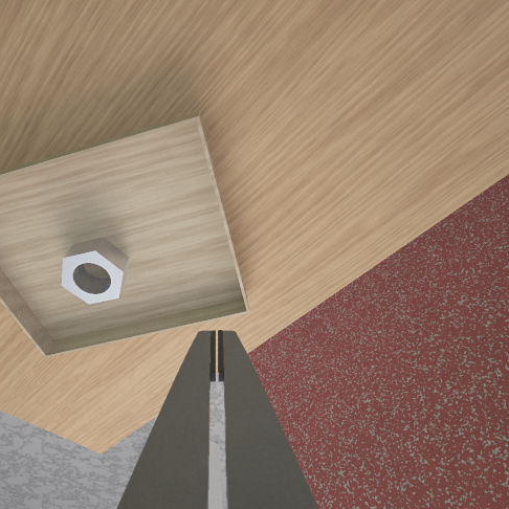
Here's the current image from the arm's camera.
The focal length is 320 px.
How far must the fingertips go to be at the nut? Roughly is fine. roughly 14 cm
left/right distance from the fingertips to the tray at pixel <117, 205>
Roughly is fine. left: 6 cm
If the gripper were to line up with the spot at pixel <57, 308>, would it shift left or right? left
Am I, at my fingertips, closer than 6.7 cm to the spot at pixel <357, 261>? no
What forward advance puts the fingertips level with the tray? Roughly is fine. roughly 11 cm
